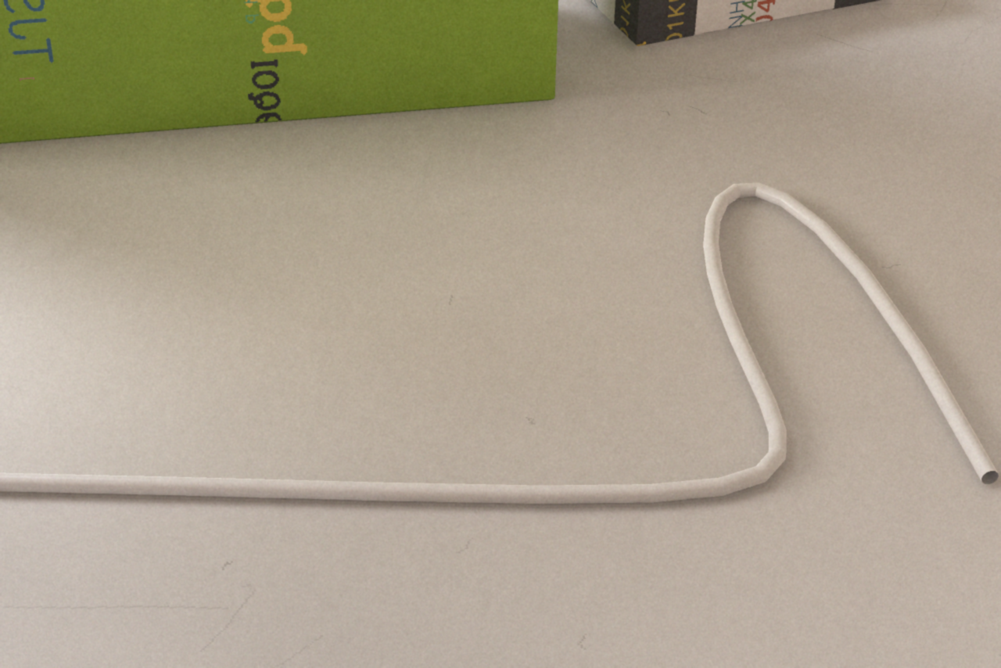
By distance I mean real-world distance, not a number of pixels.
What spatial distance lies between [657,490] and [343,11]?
154 mm

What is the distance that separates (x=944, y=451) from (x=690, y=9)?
0.560 feet

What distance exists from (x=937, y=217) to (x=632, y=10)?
0.105 m

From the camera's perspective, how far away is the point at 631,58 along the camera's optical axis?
452 mm

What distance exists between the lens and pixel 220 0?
0.401 m

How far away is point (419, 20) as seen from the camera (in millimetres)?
414

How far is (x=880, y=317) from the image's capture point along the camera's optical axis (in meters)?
0.362

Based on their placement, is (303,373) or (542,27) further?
(542,27)

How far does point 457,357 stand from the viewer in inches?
13.73

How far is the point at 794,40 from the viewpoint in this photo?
0.462 metres

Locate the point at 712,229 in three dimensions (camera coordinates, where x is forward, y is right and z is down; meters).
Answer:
(0.382, 0.046, -0.023)

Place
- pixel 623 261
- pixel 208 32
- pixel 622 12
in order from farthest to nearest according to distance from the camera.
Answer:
pixel 622 12 → pixel 208 32 → pixel 623 261

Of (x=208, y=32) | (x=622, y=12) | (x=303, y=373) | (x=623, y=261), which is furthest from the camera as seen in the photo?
(x=622, y=12)

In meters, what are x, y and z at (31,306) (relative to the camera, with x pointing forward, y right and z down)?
(0.361, -0.096, -0.006)

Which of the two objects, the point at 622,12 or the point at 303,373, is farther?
the point at 622,12

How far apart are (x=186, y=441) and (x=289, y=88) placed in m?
0.120

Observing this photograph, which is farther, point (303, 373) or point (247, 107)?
point (247, 107)

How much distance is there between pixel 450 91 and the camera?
42.6 cm

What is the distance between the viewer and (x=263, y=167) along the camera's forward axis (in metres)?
0.406

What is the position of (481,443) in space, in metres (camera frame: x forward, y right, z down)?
(0.328, -0.004, 0.020)

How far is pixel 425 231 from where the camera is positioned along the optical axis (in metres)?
0.386

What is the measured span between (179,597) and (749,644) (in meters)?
0.095

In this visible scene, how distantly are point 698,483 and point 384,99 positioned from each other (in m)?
0.152
